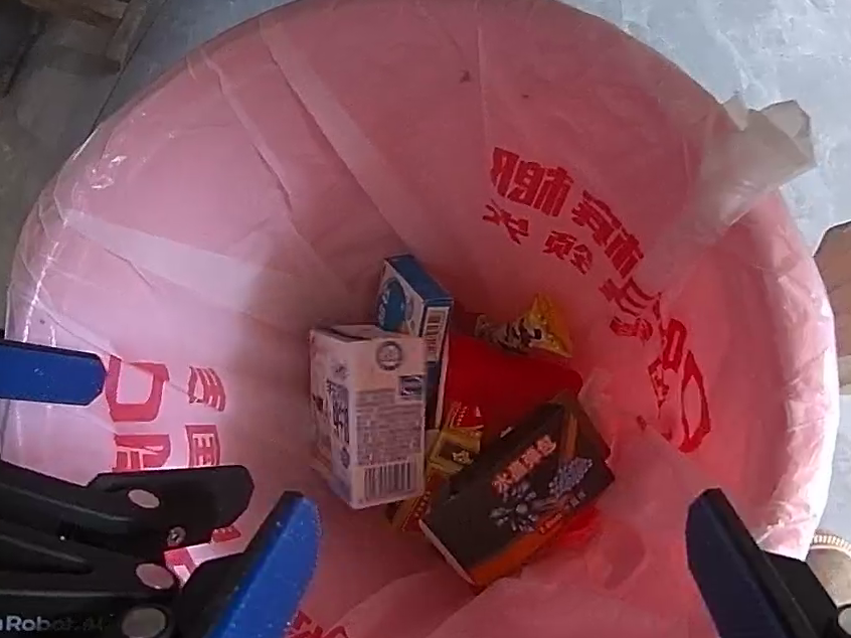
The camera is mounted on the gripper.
How much length does the box at pixel (365, 370) have (cm)? Round it. Leave out the unit. 9
